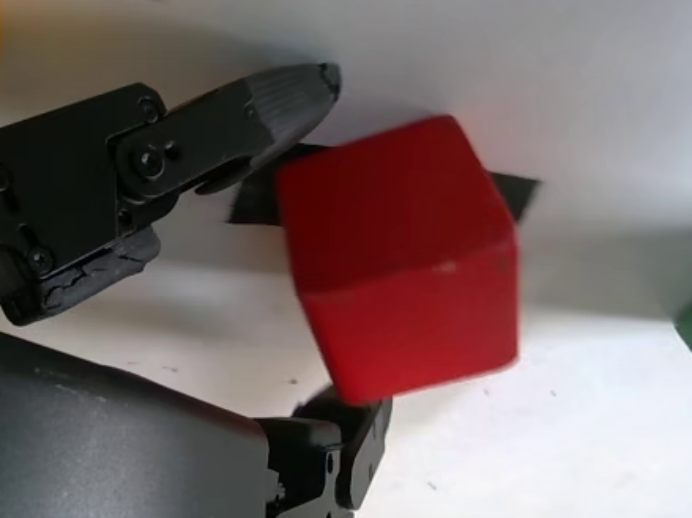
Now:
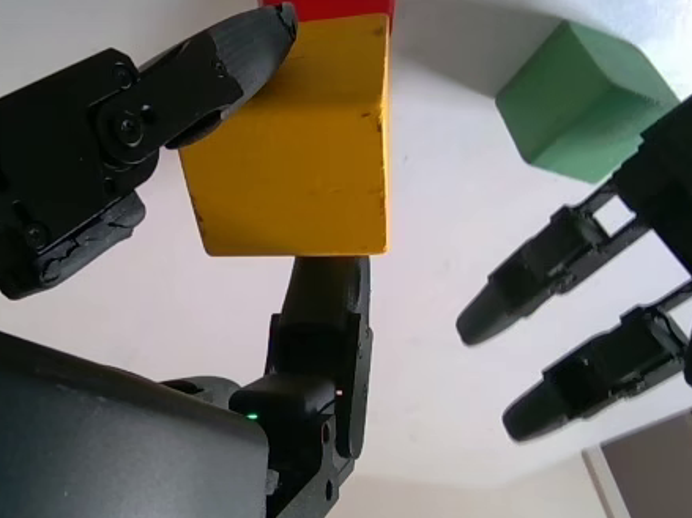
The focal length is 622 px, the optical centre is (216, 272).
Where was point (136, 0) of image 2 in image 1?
[170, 314]
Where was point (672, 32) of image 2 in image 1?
out of view
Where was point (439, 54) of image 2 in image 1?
[582, 293]
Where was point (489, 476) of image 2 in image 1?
out of view
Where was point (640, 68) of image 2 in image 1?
out of view
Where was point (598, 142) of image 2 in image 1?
out of view
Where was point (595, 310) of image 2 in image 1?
out of view
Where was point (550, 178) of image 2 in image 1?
out of view
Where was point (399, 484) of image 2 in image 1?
out of view
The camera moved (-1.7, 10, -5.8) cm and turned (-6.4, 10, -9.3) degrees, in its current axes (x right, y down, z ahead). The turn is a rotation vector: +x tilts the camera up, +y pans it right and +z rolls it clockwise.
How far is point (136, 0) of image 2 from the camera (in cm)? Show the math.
In image 1: (170, 314)
Lens distortion: small
Corrected for the turn = (170, 314) rotated by (6.4, -10, 9.3) degrees = (58, 228)
Parallax in y = 228 - 0 = 228 px
Pixels from centre = 228 - 272 = -44 px
Depth = (focal length * move down - pixels from centre * move ahead) / parallax = (622 * 10 - (-44) * (-5.8)) / 228 = (6220 - 255.2) / 228 = 5964.8 / 228 = 26.2 cm
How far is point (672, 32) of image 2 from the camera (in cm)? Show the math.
In image 1: out of view, so can't triangulate
Depth by eye ≈ 27.6 cm
